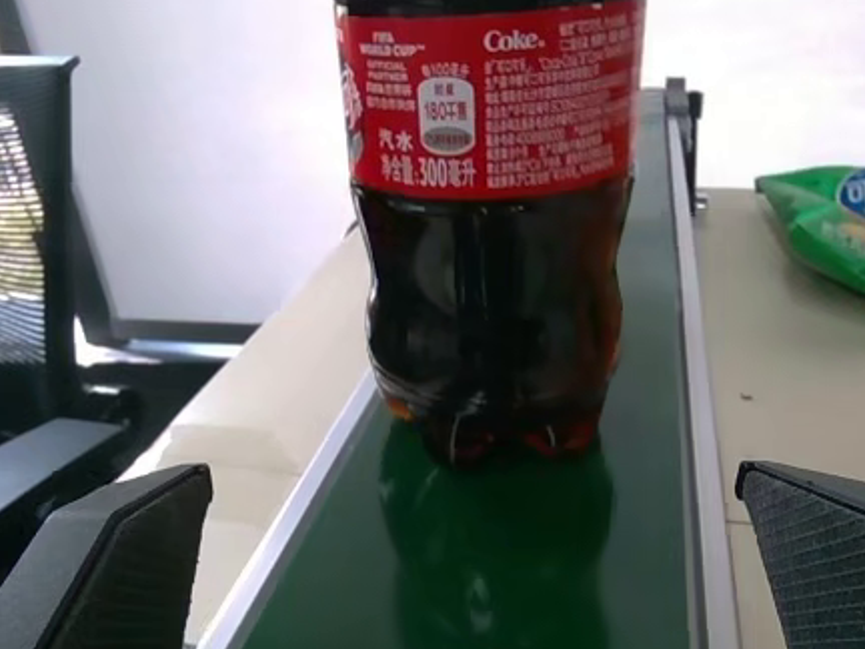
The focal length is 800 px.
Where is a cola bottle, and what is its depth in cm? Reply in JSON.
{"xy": [487, 37], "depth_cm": 14.4}
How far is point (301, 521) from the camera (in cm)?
17.9
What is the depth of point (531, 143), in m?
0.15
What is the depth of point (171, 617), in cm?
8.5
